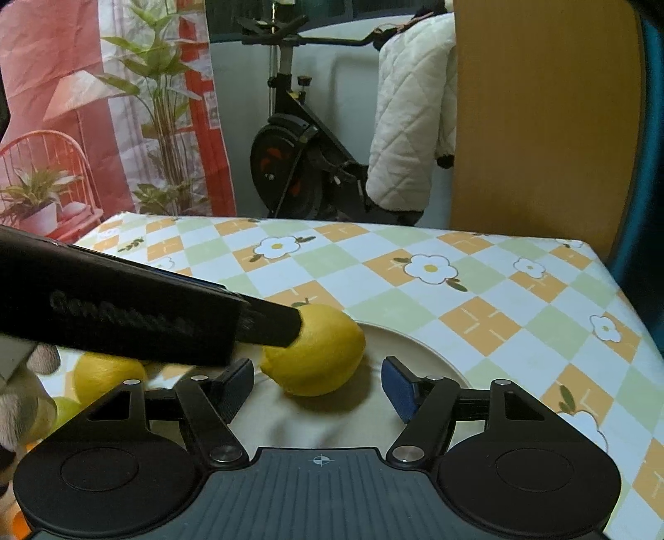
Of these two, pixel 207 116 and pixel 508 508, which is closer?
pixel 508 508

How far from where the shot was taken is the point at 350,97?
1.154m

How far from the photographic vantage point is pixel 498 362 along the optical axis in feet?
0.665

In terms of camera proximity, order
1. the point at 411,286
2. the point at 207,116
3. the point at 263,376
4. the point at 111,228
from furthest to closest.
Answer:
the point at 207,116 > the point at 111,228 > the point at 411,286 > the point at 263,376

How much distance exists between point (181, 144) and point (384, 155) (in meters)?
0.706

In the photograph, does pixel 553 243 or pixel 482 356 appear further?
pixel 553 243

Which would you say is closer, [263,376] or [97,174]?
[263,376]

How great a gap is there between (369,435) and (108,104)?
107.1 centimetres

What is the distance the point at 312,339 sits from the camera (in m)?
0.170

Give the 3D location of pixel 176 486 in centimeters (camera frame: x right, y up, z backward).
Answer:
(-2.6, -3.6, -4.4)

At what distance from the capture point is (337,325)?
0.580ft

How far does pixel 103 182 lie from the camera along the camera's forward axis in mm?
772

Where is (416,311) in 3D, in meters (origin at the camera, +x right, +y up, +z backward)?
(0.084, -0.018, -0.260)

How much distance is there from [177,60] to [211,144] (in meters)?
0.353

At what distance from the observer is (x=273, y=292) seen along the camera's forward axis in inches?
11.84

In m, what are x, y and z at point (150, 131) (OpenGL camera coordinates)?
(-0.557, 0.525, -0.811)

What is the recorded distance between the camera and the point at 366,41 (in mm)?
879

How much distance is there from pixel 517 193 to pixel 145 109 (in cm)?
104.2

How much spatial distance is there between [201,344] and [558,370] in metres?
0.247

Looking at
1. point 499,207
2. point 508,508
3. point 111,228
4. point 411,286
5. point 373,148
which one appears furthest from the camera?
point 373,148

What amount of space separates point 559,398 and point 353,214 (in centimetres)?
100.3

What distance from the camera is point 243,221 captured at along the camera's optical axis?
1.473 feet

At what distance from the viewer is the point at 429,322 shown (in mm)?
247
